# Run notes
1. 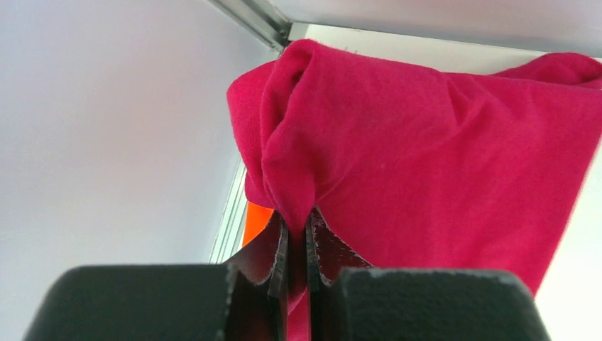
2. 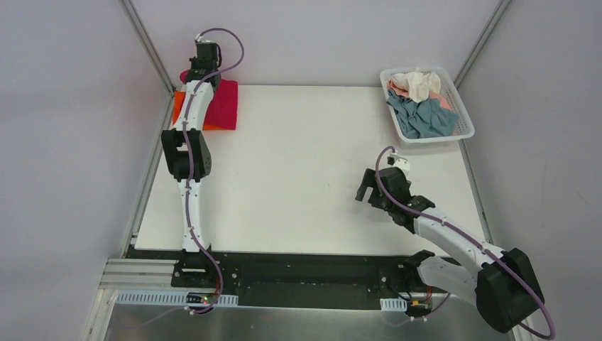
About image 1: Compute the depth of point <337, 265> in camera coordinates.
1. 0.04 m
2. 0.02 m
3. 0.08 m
3.
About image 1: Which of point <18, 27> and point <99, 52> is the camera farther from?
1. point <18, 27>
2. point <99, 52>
2.
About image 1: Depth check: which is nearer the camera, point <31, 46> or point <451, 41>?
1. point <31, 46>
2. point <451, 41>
1.
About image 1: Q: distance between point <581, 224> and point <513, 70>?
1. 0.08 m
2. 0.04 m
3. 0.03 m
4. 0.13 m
4.
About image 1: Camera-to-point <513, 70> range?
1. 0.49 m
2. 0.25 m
2.
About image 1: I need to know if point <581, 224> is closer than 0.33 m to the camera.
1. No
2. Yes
2.
